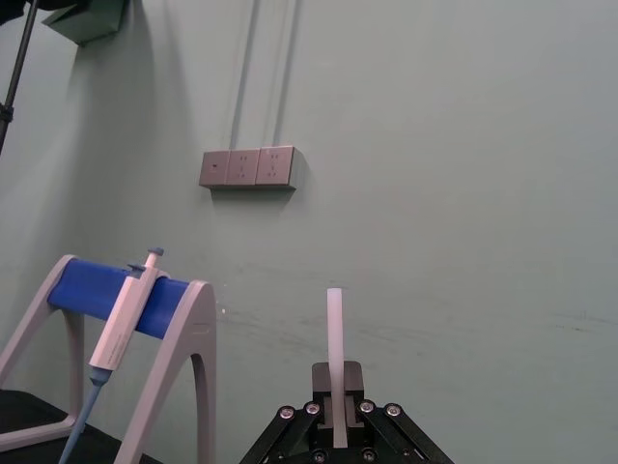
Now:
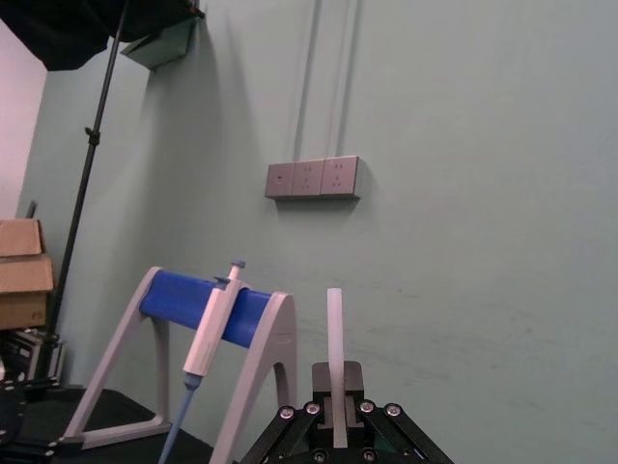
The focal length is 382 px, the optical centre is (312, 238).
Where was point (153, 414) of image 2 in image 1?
[65, 414]
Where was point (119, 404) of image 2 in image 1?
[25, 406]
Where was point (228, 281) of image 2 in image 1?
[143, 269]
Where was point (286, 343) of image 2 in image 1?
[204, 334]
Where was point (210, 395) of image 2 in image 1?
[137, 393]
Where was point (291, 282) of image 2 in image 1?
[223, 274]
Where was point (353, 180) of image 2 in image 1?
[289, 170]
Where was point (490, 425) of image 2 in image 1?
[412, 411]
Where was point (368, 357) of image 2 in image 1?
[301, 348]
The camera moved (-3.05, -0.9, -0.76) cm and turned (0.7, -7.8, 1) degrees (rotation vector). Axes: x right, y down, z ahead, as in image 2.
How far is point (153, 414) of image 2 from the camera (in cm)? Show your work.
Match in image 1: (65, 414)
Lens distortion: small
Without the rotation = (65, 414) rotated by (-0.7, 7.8, -1) degrees = (135, 410)
Shift in x = 135 − 153 = -18 px
Pixels from centre = 135 − 312 = -177 px
Depth = (focal length × move right − pixels from centre × move ahead) ÷ shift = (382 × (-3.05) − (-177) × (-0.76)) ÷ (-18) = (-1165.1 − 134.52) ÷ (-18) = -1299.62 ÷ (-18) = 72.2 cm
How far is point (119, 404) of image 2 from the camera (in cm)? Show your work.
Match in image 1: (25, 406)
Lens distortion: small
Without the rotation = (25, 406) rotated by (-0.7, 7.8, -1) degrees = (101, 401)
Shift in x = 101 − 119 = -18 px
Pixels from centre = 101 − 312 = -211 px
Depth = (focal length × move right − pixels from centre × move ahead) ÷ shift = (382 × (-3.05) − (-211) × (-0.76)) ÷ (-18) = (-1165.1 − 160.36) ÷ (-18) = -1325.46 ÷ (-18) = 73.6 cm
